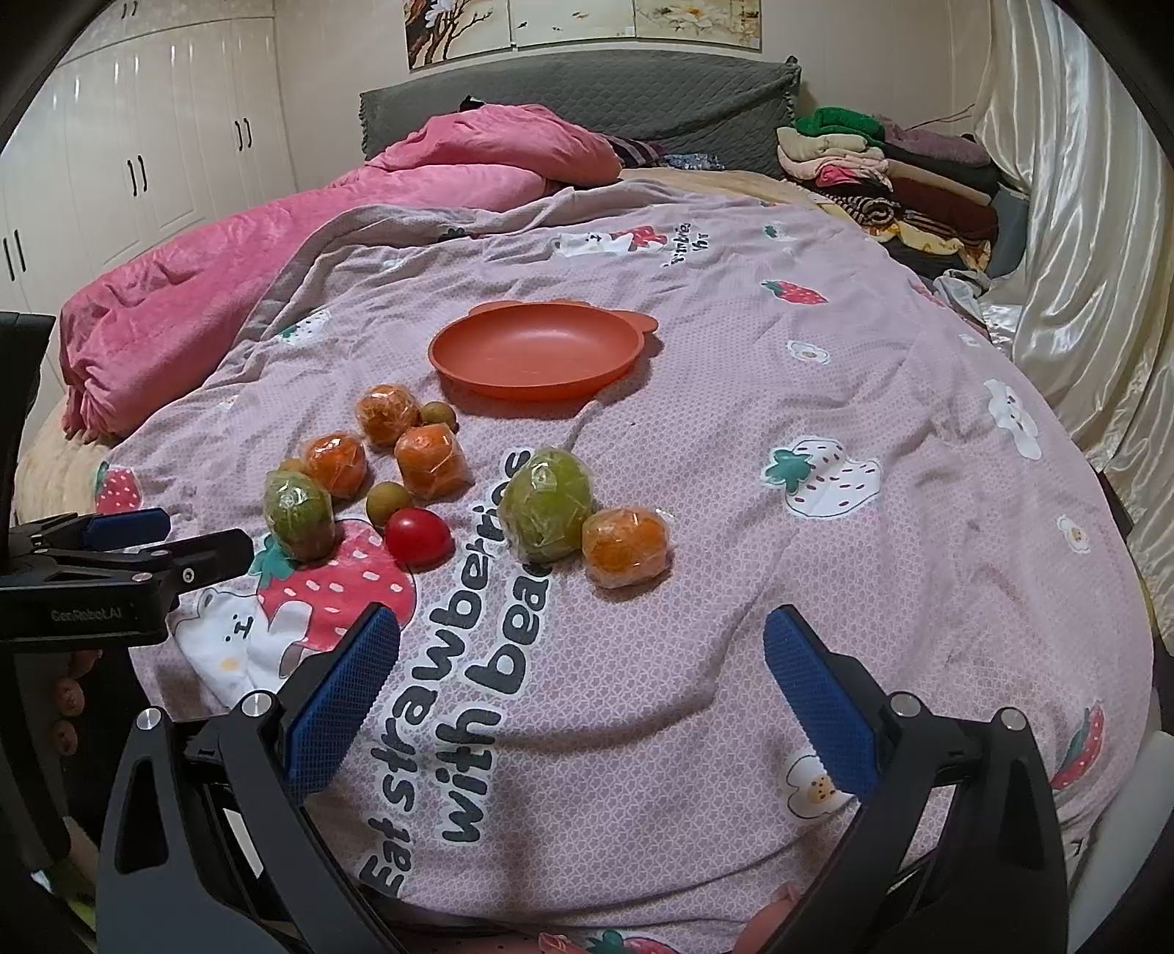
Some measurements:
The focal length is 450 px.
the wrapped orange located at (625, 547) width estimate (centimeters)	4
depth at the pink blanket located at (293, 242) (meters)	0.43
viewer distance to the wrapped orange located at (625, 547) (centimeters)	18
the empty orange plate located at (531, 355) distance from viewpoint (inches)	13
